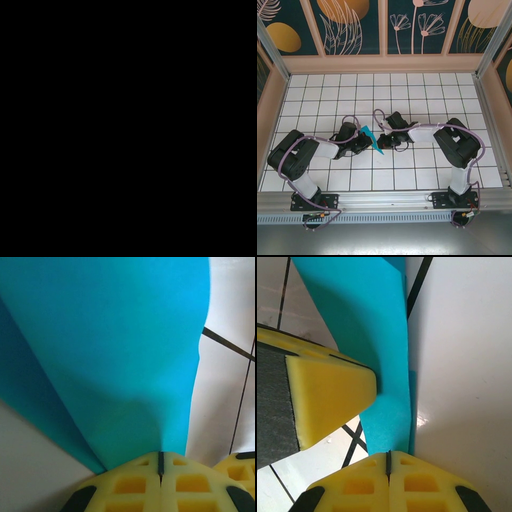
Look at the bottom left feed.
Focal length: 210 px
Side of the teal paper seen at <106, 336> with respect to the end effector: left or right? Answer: Hmm, left.
